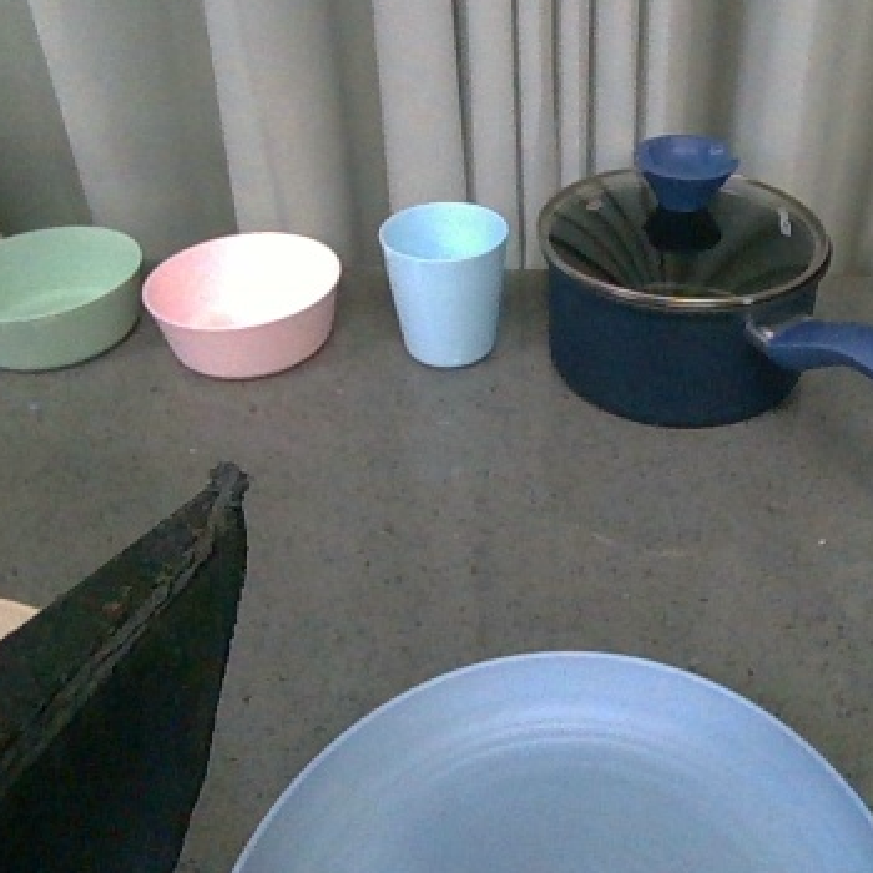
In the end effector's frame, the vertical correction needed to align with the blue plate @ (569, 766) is 0.27 meters down.
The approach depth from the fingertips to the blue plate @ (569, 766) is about 0.16 meters.
